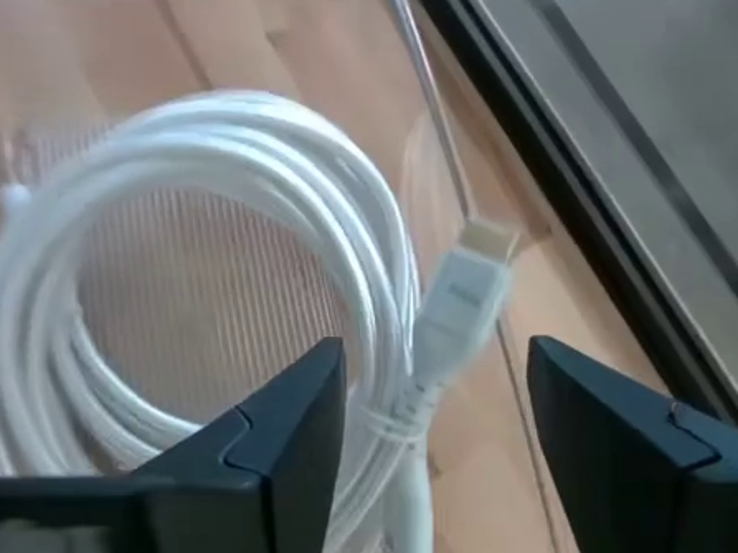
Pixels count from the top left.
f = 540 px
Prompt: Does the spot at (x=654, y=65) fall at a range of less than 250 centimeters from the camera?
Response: yep

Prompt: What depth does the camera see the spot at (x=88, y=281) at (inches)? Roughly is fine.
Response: 9 inches

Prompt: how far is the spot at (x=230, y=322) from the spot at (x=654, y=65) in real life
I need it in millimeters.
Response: 1925 millimeters

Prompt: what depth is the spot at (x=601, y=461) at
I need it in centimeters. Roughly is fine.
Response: 8 centimeters

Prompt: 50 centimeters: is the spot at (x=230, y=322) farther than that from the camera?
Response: nope

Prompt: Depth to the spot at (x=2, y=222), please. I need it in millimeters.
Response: 221 millimeters

